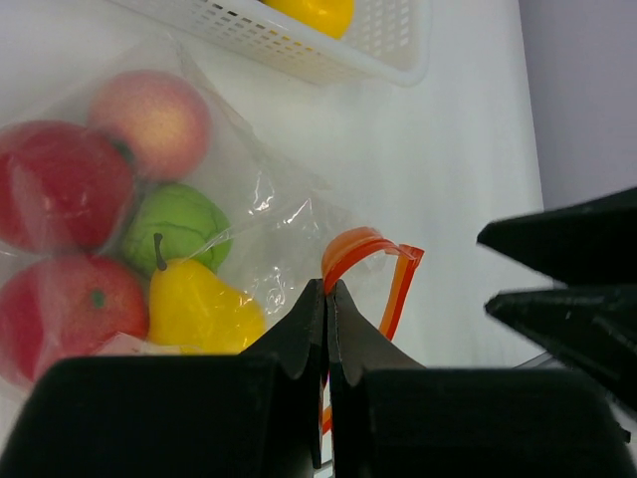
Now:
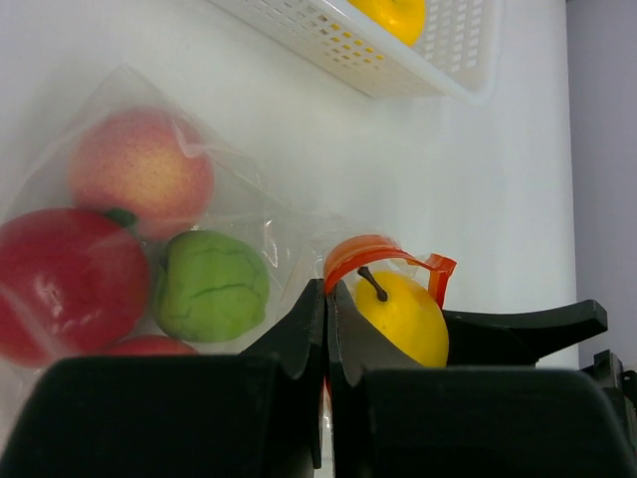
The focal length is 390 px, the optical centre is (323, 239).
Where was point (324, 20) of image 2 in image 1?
[249, 21]
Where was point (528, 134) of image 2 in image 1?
[484, 99]
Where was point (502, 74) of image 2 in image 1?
[451, 42]
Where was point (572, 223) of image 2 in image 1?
[539, 180]
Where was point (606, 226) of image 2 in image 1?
[571, 179]
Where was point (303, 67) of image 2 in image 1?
[243, 64]
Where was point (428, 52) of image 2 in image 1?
[365, 34]
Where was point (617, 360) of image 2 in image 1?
moved
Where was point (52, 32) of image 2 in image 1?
out of view
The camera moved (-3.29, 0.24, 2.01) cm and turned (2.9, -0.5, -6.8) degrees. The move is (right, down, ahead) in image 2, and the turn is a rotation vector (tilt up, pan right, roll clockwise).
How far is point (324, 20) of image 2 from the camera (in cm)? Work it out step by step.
In image 1: (249, 21)
Lens distortion: small
With the camera's turn undone = (249, 21) rotated by (-2.9, 0.5, 6.8) degrees = (279, 40)
Disparity in x = 279 - 324 = -45 px
Pixels from centre = 279 - 323 = -44 px
Depth = (focal length * move right - pixels from centre * move ahead) / disparity = (390 * (-3.29) - (-44) * 2.01) / (-45) = (-1283.1 - (-88.44)) / (-45) = -1194.66 / (-45) = 26.5 cm
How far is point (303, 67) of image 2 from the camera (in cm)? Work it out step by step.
In image 1: (243, 64)
Lens distortion: small
With the camera's turn undone = (243, 64) rotated by (-2.9, 0.5, 6.8) degrees = (268, 80)
Disparity in x = 268 - 303 = -35 px
Pixels from centre = 268 - 323 = -55 px
Depth = (focal length * move right - pixels from centre * move ahead) / disparity = (390 * (-3.29) - (-55) * 2.01) / (-35) = (-1283.1 - (-110.55)) / (-35) = -1172.55 / (-35) = 33.5 cm
